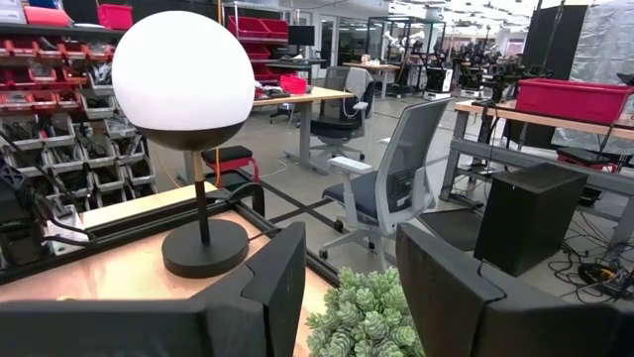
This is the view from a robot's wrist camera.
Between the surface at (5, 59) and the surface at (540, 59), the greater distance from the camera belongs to the surface at (540, 59).
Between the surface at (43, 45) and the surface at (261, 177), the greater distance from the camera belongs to the surface at (261, 177).
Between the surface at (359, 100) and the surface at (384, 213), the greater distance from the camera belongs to the surface at (359, 100).
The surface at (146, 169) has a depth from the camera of 2.1 metres.
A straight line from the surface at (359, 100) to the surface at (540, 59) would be 2.3 metres long.
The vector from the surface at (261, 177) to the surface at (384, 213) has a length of 1.6 metres.
